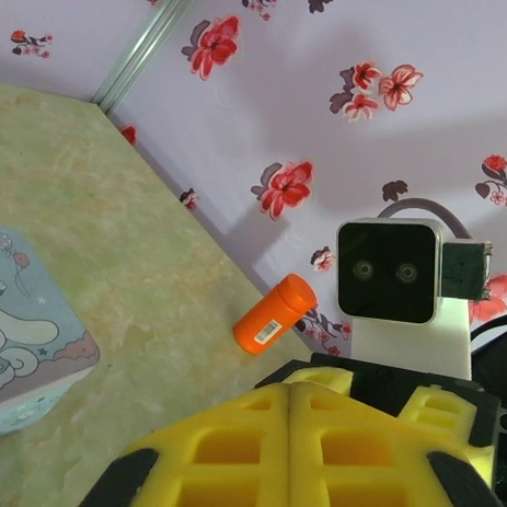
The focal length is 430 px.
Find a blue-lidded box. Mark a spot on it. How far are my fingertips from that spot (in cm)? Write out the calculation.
Where the fingertips would meet: at (289, 378), depth ~ 9.5 cm
Blue-lidded box: at (13, 347), depth ~ 25.9 cm
Forward = object depth - fingertip depth = 25.9 - 9.5 = 16.4 cm
Right of the fingertips ~ -16.6 cm
Down from the fingertips ~ 3.3 cm
Total distance = sqrt(forward**2 + right**2 + down**2) = sqrt(16.4**2 + (-16.6)**2 + 3.3**2) = 23.6 cm
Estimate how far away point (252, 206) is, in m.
0.767
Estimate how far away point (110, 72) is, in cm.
77.5
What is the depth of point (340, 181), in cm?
71.5
